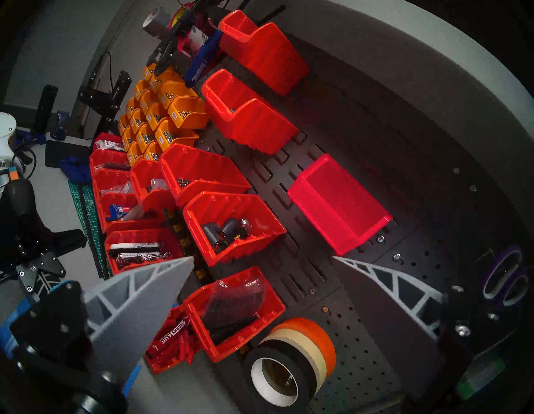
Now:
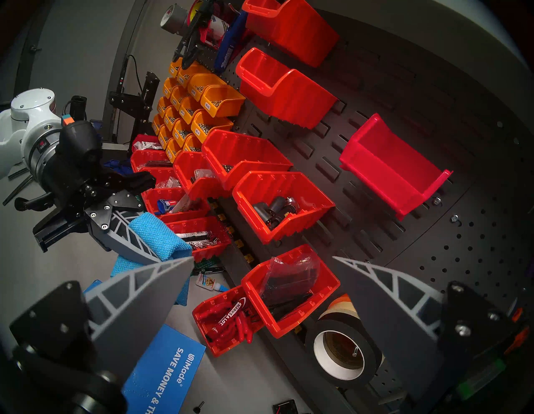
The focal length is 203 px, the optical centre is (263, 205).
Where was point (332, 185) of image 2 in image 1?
[285, 211]
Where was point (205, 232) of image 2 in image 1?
[157, 244]
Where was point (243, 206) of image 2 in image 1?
[192, 227]
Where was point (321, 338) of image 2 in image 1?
[259, 364]
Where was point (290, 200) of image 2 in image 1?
[244, 221]
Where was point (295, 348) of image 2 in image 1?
[238, 371]
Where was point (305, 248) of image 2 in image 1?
[254, 271]
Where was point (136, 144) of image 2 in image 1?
[98, 143]
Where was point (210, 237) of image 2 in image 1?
[161, 250]
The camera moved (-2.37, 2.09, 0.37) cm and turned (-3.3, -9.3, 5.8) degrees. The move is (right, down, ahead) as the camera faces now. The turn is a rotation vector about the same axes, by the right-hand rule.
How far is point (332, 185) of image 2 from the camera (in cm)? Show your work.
In image 1: (285, 211)
Lens distortion: small
Without the rotation = (285, 211) rotated by (3.3, 9.3, -5.8) degrees = (319, 195)
Shift in x = 319 - 332 = -13 px
Pixels from centre = 319 - 263 = 56 px
Depth = (focal length × move right - pixels from centre × move ahead) / shift = (203 × (-2.37) - 56 × 0.37) / (-13) = (-481.11 - 20.72) / (-13) = -501.83 / (-13) = 38.6 cm
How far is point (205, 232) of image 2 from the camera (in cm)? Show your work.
In image 1: (157, 244)
Lens distortion: small
Without the rotation = (157, 244) rotated by (3.3, 9.3, -5.8) degrees = (200, 238)
Shift in y = 238 - 232 = 6 px, too small to triangulate
Depth ≈ 58.2 cm
